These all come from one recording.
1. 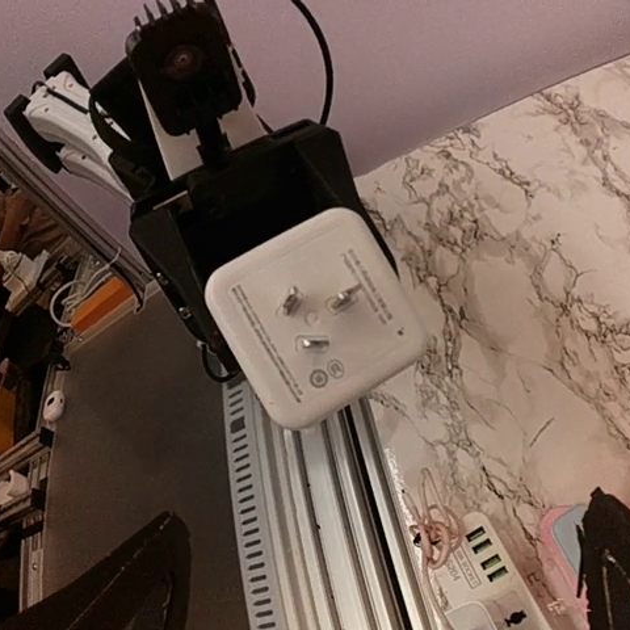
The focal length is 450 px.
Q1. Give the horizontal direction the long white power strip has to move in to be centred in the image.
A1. Left

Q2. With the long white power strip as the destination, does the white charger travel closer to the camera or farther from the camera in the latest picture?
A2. Farther

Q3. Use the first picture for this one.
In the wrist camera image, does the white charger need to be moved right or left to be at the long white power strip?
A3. Right

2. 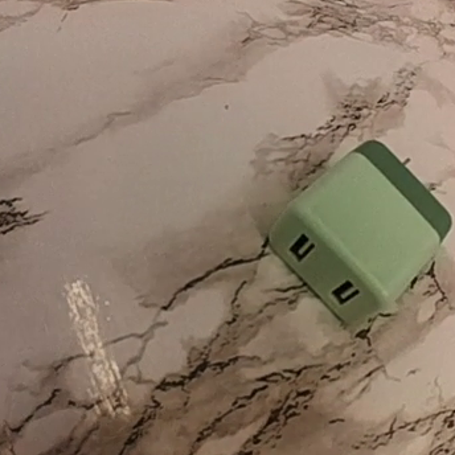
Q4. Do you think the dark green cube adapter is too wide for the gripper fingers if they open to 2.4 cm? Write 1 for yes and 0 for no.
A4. 1

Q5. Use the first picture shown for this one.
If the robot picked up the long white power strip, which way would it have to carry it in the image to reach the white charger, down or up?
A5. Up

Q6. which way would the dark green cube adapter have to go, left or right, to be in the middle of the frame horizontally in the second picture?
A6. Left

